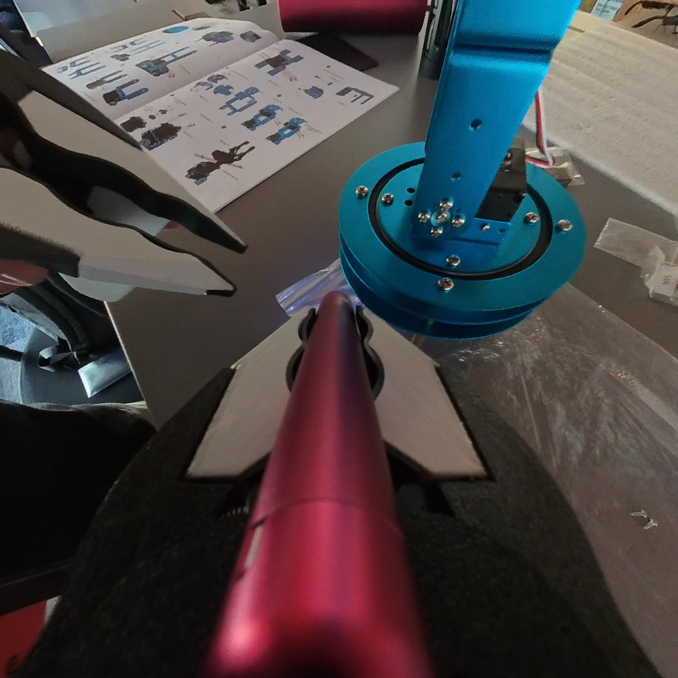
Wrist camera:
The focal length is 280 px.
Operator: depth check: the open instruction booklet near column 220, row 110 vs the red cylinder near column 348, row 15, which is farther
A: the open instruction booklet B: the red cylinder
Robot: B
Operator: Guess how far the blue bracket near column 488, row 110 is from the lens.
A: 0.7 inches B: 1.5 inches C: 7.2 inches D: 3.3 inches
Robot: D
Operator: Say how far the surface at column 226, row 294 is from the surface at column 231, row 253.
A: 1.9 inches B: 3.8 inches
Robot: B
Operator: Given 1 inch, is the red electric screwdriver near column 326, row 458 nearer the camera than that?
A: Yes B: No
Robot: B
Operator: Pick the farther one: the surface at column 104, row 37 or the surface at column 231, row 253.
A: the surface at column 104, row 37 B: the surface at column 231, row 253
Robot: A
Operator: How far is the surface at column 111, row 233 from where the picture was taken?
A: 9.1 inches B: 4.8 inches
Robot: B
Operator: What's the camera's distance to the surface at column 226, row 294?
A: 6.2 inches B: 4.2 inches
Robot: A
